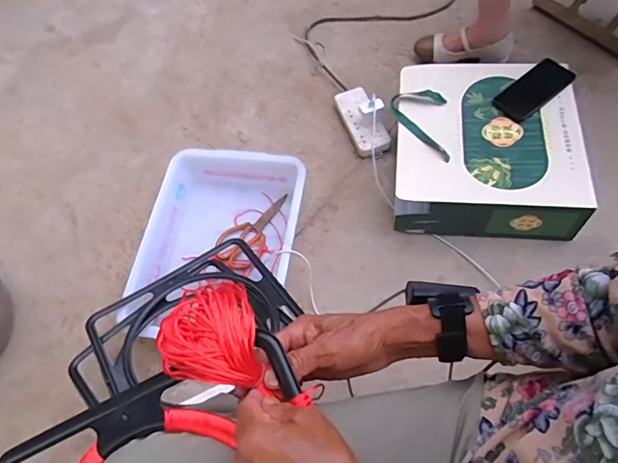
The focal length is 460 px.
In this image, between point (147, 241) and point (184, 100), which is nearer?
point (147, 241)

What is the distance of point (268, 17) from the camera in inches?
53.53

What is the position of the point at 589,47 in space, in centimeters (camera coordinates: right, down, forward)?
(71.3, -46.8, 118.7)

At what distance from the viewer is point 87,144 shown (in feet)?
3.911

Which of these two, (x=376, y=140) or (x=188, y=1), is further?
(x=188, y=1)

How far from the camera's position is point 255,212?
1053 millimetres

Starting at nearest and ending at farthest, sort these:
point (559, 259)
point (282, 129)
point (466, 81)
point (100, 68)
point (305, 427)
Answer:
point (305, 427) < point (559, 259) < point (466, 81) < point (282, 129) < point (100, 68)

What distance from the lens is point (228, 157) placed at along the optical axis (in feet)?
3.388

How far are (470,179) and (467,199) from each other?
0.152ft

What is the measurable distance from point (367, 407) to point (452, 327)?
10.3 cm

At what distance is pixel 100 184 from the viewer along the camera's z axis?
113.5 cm

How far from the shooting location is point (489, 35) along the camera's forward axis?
1.160 metres

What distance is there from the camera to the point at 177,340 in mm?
398

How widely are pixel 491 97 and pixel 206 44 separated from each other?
2.670 ft

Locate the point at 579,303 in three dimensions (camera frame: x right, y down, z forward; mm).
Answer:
(222, 59, 383)

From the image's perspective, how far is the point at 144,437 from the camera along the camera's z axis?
1.380ft

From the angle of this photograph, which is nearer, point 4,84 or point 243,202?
point 243,202

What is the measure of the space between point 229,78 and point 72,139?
0.442 m

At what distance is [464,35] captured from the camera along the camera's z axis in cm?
117.3

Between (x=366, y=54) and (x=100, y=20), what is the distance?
0.818 m

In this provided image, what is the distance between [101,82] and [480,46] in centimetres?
101.3

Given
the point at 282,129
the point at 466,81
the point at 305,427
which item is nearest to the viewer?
the point at 305,427

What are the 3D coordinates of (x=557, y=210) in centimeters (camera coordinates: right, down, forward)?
(45.5, -3.8, 85.4)
